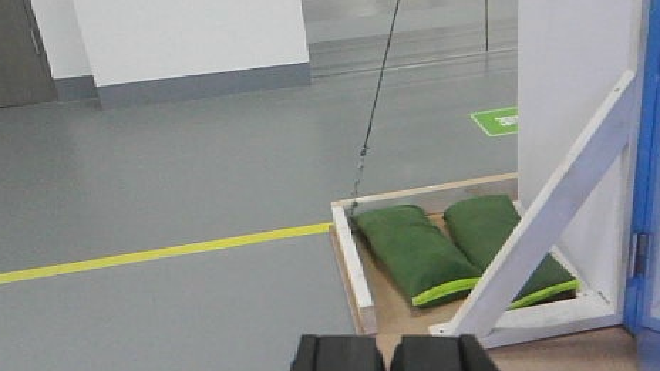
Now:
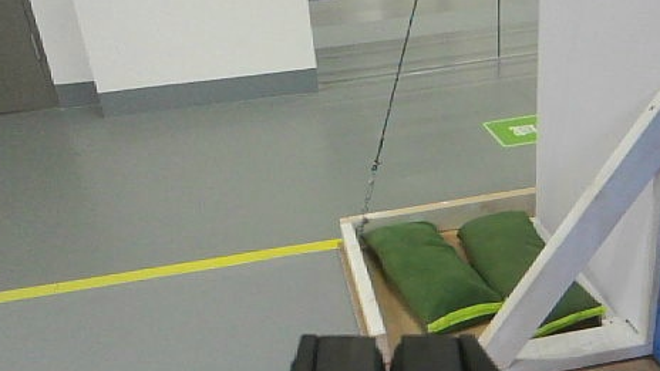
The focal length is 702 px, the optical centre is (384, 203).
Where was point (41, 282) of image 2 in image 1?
[44, 264]
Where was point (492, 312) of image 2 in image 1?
[473, 285]
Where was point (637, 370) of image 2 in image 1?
[608, 337]
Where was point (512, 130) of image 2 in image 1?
[498, 120]
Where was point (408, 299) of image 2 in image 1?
[395, 275]
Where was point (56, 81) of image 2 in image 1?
[55, 76]
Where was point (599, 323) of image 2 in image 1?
[574, 295]
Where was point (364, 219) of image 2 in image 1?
[354, 202]
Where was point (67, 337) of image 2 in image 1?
[70, 314]
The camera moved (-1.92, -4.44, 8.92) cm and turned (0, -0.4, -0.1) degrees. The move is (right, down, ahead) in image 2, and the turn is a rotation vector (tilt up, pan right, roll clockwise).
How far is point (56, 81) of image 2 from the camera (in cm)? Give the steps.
Match in image 1: (55, 76)
Lens distortion: small
With the camera's turn undone = (55, 76) rotated by (0, 0.4, 0.1) degrees = (61, 76)
Disparity in x = 61 - 56 = 5 px, too small to triangulate
Estimated depth ≈ 341.7 cm
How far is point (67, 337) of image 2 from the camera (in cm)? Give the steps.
Match in image 1: (70, 314)
Lens distortion: small
With the camera's turn undone = (70, 314) rotated by (0, 0.4, 0.1) degrees = (76, 313)
Disparity in y = 313 - 337 = -24 px
Pixels from centre = 313 - 203 = 110 px
Depth = (focal length × move down - pixels from centre × move ahead) / disparity = (702 × (-4.44) - 110 × 8.92) / (-24) = (-3116.88 - 981.2) / (-24) = -4098.08 / (-24) = 170.8 cm
